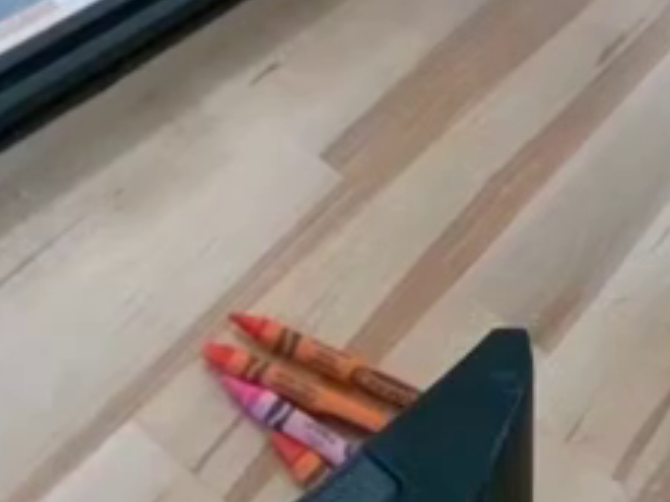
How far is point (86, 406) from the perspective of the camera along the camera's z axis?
1.036ft

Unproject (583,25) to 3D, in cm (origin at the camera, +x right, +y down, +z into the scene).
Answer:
(11.6, -10.6, 44.9)

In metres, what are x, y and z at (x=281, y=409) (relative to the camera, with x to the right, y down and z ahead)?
(-0.015, 0.049, 0.319)

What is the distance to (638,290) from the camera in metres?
0.377

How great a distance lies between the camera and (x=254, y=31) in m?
0.405

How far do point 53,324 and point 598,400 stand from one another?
182 millimetres

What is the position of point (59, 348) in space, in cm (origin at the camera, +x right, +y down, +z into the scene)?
(-8.0, 2.9, 32.4)

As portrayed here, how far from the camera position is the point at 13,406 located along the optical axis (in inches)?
12.26

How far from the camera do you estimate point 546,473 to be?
329 mm

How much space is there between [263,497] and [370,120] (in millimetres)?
155

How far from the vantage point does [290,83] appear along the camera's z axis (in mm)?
395

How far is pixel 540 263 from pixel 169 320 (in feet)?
0.449

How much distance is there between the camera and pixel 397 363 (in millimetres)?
341

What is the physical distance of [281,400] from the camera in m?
0.321

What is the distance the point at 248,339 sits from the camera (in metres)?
0.336

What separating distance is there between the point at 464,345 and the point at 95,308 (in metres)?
0.121

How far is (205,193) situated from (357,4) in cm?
11.9
